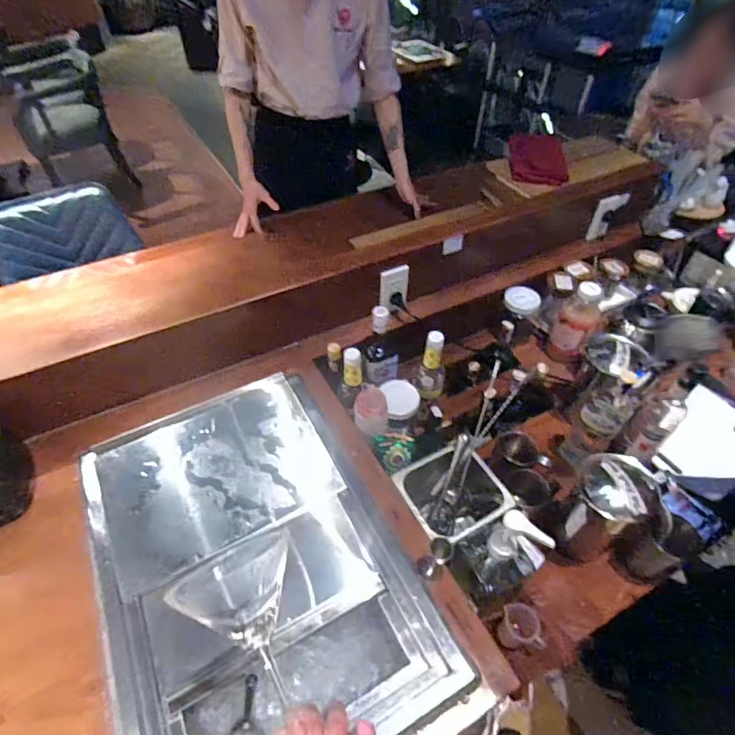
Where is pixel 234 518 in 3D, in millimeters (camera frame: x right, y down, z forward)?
(-220, 249, 755)

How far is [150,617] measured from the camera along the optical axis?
2.190 feet

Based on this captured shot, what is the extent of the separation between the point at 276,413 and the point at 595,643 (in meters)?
1.12

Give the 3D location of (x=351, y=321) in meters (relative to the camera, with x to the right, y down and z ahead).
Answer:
(-0.036, -0.103, 1.031)

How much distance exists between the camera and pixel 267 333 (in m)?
0.98

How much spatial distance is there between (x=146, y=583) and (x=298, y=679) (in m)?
0.29

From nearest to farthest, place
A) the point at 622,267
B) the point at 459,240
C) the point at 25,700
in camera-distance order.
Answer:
the point at 25,700
the point at 459,240
the point at 622,267

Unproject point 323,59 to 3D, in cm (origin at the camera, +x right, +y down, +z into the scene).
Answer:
(-11.9, -83.0, 123.2)

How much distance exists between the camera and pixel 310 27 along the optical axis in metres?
1.18

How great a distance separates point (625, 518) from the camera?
2.436 feet

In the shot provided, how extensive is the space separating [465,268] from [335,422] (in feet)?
1.92

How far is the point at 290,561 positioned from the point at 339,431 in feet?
0.80

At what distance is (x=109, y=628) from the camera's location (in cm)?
65.0

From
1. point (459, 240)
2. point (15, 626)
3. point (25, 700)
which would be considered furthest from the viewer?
point (459, 240)

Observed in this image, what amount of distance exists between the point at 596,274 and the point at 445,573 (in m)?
0.89

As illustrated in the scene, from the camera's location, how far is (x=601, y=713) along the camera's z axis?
1.21 m

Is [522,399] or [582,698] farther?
[582,698]

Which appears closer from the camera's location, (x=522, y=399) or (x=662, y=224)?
(x=522, y=399)

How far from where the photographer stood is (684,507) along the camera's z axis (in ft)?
2.98

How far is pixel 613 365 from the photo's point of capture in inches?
35.66

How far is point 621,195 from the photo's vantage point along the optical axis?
1204 mm

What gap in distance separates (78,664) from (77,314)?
1.868 ft

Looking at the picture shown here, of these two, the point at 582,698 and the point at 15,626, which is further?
the point at 582,698
